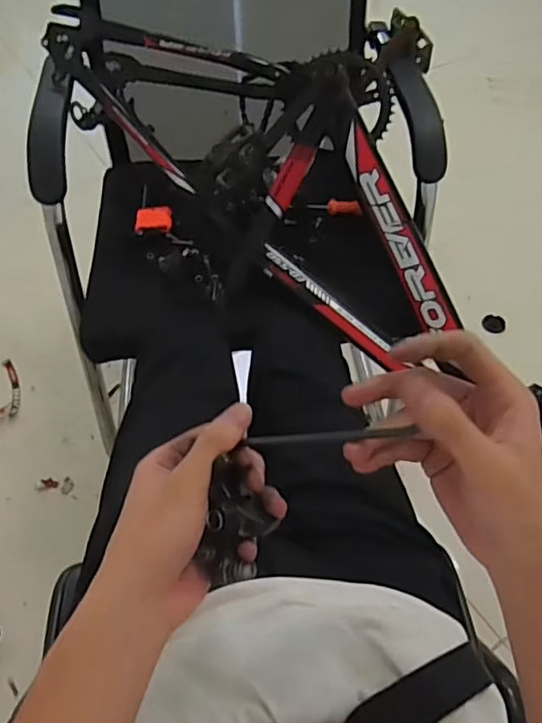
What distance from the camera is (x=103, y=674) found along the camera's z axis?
306 mm

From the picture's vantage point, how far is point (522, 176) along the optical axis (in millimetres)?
1759

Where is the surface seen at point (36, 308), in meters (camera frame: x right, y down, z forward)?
(-0.569, -0.129, 1.404)

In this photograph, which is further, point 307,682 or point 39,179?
point 39,179

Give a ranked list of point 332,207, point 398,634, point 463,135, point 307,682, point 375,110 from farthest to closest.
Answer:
point 463,135 → point 332,207 → point 375,110 → point 398,634 → point 307,682

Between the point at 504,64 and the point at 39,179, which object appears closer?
the point at 39,179

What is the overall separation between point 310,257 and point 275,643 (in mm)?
618

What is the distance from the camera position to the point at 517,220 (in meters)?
1.564

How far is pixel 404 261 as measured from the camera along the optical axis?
759 millimetres

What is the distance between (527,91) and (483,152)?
485 millimetres

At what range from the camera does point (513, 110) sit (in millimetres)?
2093

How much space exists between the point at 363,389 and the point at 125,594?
0.555 ft

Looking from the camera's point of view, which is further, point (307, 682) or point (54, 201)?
point (54, 201)

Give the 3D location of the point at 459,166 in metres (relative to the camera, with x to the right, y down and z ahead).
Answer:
(0.595, -0.614, 1.824)

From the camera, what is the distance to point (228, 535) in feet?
1.140

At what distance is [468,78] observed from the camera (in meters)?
2.257

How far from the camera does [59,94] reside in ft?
2.443

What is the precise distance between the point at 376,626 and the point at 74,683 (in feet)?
0.721

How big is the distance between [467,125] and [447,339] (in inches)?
78.71

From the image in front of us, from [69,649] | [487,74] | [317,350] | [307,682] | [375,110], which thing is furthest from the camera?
[487,74]

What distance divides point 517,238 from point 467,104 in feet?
2.858

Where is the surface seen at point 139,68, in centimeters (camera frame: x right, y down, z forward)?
(-20.5, -45.7, 90.6)

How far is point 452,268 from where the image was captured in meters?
1.522
